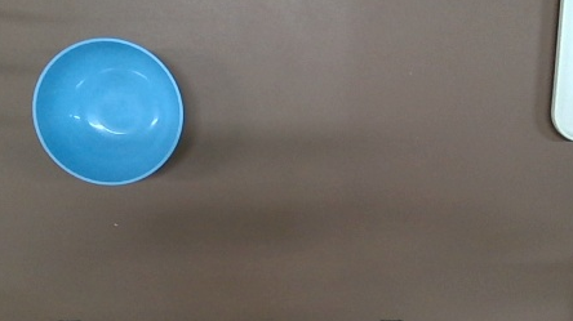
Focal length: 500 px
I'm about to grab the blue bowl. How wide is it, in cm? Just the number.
13.5
